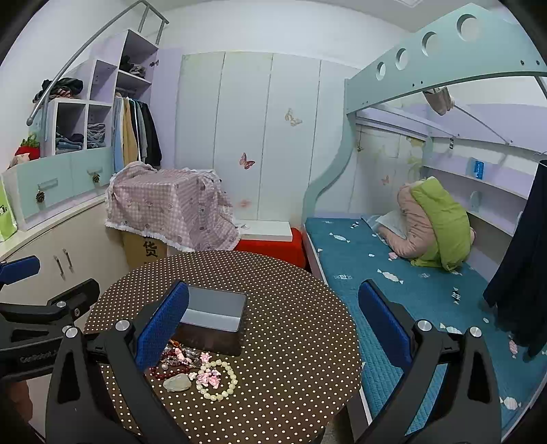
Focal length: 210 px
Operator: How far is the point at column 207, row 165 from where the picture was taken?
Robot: 1628 millimeters
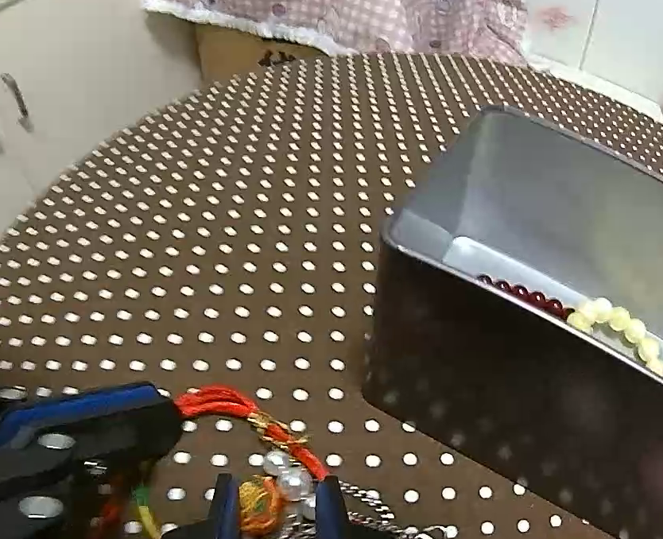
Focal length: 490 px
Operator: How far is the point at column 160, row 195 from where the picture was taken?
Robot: 237 millimeters
